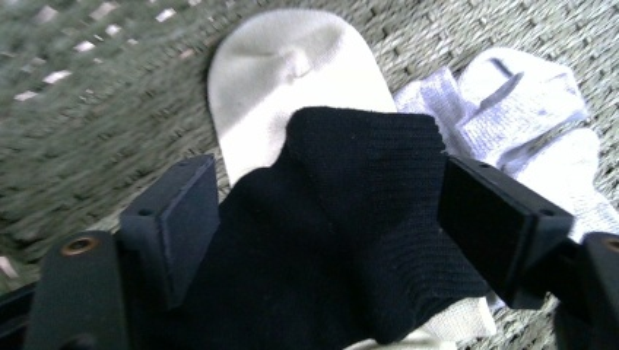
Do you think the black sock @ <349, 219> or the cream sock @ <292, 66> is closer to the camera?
black sock
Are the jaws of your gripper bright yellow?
No, they're black.
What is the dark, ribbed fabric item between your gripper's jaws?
It is a black sock.
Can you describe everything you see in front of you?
I see a few socks piled together on a textured, greyish woven surface. A black one lies on top, with a cream one beneath it and pale, greyish-white fabric crumpled to the right. My black gripper jaws are on either side of the dark one.
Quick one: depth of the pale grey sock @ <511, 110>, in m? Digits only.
0.115
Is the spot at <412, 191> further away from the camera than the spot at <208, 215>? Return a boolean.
true
